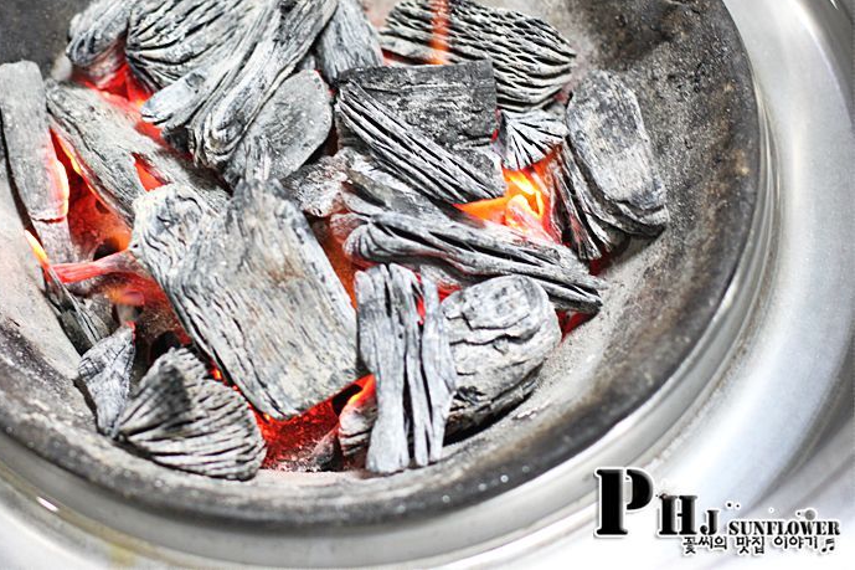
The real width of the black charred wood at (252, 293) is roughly 47 millimetres.
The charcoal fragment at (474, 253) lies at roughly 477 millimetres from the camera.
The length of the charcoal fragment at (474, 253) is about 78 millimetres.
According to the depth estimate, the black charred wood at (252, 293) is 468 millimetres from the camera.
